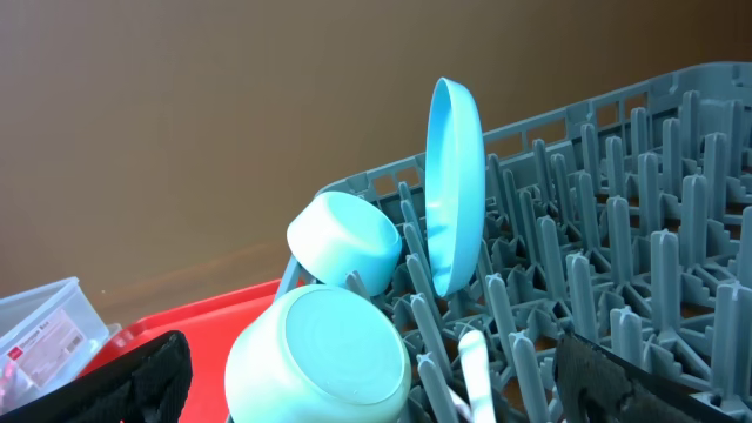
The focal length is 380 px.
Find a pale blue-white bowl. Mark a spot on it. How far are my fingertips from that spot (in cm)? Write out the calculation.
Where the fingertips would meet: pixel (371, 350), depth ≈ 9.5 cm
Pale blue-white bowl: pixel (450, 259), depth ≈ 27.9 cm
Forward = object depth - fingertip depth = 27.9 - 9.5 = 18.4 cm
Right of the fingertips ≈ 5.8 cm
Down from the fingertips ≈ 0.1 cm
Distance = sqrt(forward^2 + right^2 + down^2) = sqrt(18.4^2 + 5.8^2 + 0.1^2) = 19.3 cm
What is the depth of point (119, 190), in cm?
64.2
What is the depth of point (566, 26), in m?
0.52
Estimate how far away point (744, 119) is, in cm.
40.2
